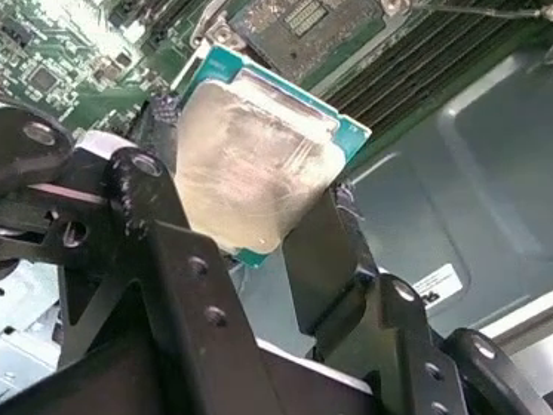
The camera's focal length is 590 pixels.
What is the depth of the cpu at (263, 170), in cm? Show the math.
Physical span ≈ 4.1 cm
Endpoints: (176, 119), (313, 199)
Apparent span = √((313 − 176)² + (199 − 119)²) = 159 px
Depth = focal length × physical span / apparent span = 590 × 4.1 / 159 = 15.2 cm
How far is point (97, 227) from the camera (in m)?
0.108
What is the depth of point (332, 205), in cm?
14.5
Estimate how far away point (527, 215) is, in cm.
24.0
